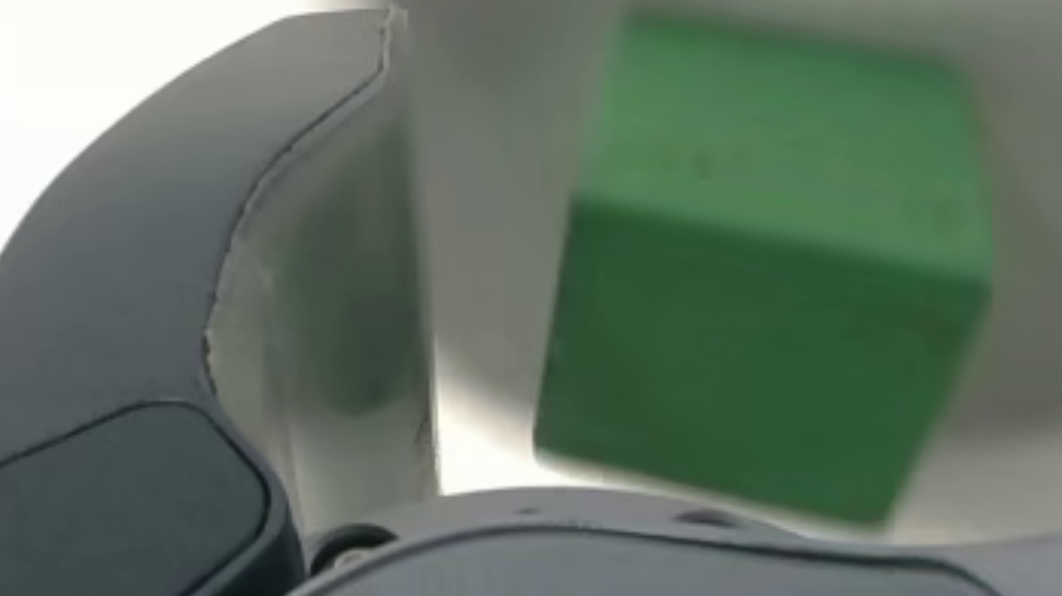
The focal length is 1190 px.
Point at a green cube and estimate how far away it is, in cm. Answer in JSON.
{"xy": [777, 250], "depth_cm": 11.2}
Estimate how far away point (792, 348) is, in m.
0.117
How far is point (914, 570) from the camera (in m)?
0.059
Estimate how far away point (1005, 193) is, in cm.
14.7
